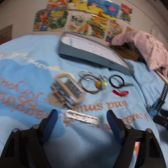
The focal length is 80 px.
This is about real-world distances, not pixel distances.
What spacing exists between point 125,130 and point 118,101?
0.094 meters

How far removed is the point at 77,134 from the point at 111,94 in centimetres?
11.9

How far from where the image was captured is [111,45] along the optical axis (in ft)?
3.560

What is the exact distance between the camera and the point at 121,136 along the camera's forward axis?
5.8cm

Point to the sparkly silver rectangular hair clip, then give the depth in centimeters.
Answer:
[82, 117], 11.0 centimeters

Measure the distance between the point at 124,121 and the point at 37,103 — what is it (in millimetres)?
140

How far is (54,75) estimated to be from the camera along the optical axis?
0.168m

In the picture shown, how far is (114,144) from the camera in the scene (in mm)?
76

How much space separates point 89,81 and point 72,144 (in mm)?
152

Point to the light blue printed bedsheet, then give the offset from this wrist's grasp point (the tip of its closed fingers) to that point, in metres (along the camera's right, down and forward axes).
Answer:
(19,80), offset (-0.110, -0.054, -0.023)

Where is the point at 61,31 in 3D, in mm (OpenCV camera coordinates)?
(-306, -740, 899)

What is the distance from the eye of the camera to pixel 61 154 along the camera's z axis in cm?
5.7

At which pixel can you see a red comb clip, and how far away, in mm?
(121, 93), 191 mm

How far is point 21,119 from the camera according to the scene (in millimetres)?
62

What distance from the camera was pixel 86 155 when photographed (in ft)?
0.209

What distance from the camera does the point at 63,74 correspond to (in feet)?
0.486

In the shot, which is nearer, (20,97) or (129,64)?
(20,97)

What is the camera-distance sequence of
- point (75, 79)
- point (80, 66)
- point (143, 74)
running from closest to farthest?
1. point (75, 79)
2. point (80, 66)
3. point (143, 74)

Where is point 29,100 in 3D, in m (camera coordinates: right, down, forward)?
(-0.075, 0.021, 0.089)
